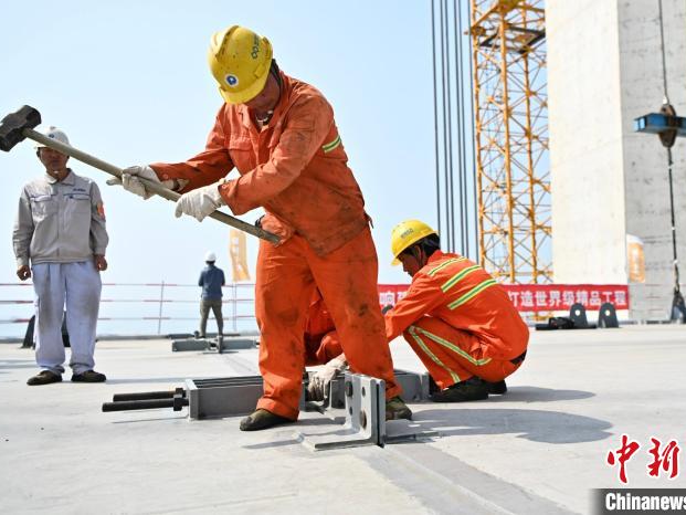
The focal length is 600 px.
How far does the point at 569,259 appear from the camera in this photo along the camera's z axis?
901 inches

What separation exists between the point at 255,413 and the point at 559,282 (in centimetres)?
2260

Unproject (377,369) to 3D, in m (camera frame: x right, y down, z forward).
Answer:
(0.15, 0.50, 2.66)

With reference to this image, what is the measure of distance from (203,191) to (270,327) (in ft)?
2.24

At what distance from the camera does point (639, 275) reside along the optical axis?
19787 millimetres

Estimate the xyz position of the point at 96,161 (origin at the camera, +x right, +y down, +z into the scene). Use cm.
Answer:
(-117, -45, 288)

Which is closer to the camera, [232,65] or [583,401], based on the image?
[232,65]

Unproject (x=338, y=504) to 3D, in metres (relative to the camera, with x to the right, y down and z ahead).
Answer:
(-0.01, 0.62, 1.51)

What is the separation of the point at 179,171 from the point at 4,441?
1.36 meters

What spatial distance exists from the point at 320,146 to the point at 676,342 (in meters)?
7.13

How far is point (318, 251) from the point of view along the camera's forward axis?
8.55ft

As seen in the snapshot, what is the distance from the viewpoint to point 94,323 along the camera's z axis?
4.57m

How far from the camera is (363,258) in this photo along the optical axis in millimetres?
2680

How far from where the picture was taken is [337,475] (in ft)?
5.79

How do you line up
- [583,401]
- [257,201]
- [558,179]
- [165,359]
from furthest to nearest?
[558,179]
[165,359]
[583,401]
[257,201]

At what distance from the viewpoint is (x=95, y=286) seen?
4551 mm

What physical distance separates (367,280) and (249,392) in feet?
2.84

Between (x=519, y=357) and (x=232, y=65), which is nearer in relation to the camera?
(x=232, y=65)

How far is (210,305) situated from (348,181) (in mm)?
8431

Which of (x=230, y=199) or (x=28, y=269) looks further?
(x=28, y=269)

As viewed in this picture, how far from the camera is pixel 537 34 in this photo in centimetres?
3296

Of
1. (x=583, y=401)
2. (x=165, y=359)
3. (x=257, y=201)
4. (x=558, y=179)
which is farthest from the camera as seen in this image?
(x=558, y=179)

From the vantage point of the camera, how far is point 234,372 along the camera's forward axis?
4867 mm
